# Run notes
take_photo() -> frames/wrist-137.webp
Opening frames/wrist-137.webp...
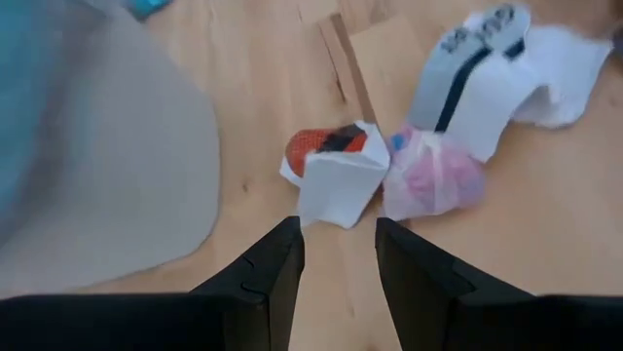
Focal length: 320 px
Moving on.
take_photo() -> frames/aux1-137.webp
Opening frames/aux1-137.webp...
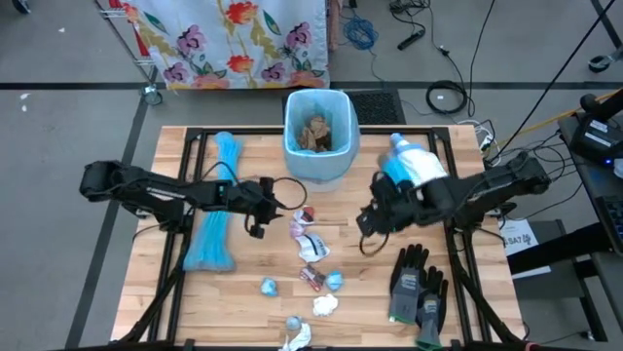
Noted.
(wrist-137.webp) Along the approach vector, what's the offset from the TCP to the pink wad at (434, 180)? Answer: ~5.2 centimetres.
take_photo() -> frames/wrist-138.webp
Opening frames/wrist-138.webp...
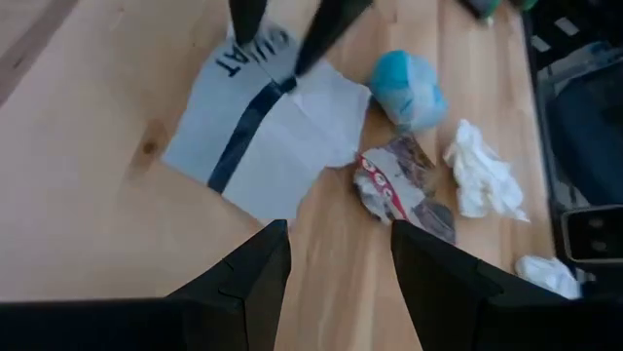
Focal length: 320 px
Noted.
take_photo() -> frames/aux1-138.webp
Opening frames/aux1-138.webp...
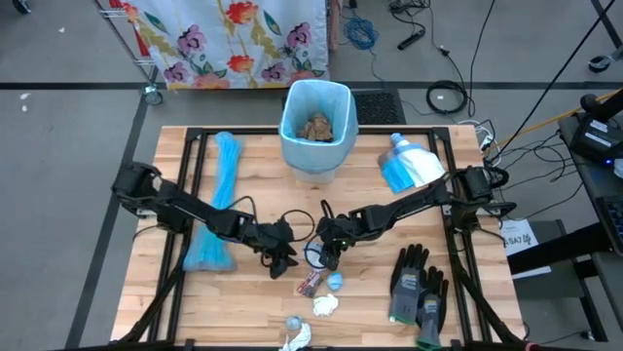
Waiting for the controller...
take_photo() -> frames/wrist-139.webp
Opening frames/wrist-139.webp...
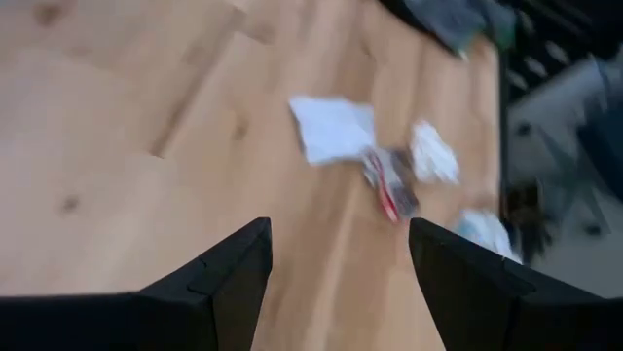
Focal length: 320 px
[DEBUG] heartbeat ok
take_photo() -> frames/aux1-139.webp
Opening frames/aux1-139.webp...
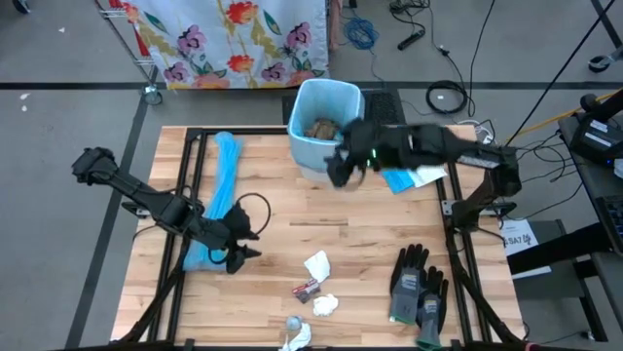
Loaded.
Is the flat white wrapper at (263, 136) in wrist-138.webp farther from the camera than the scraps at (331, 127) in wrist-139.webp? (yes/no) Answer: No.
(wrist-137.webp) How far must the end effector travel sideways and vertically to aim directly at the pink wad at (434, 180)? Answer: Right: 5.0 centimetres, then up: 0.0 centimetres.
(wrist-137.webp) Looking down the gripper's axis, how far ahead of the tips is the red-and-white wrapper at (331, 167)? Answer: ~6.7 centimetres.
